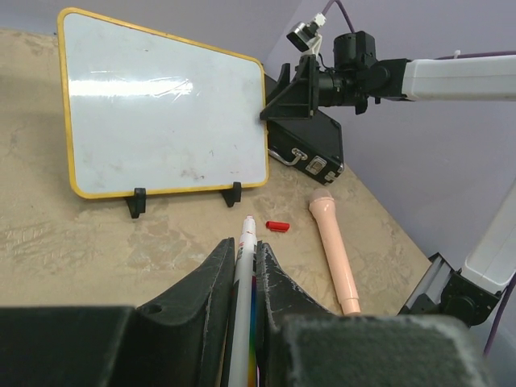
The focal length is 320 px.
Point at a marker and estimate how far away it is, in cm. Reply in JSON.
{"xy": [239, 367], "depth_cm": 8.8}
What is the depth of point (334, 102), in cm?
54.3
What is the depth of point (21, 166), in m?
0.36
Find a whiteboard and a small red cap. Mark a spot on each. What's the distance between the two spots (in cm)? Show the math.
Whiteboard: at (164, 108), depth ≈ 41.4 cm
Small red cap: at (275, 226), depth ≈ 51.3 cm
Gap across the image ≈ 22.3 cm
Depth gap = 51.3 − 41.4 = 9.9 cm
Straight-line distance = √(gap across the image² + depth gap²) = √(22.3² + 9.9²) = 24.4 cm
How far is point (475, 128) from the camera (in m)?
0.67
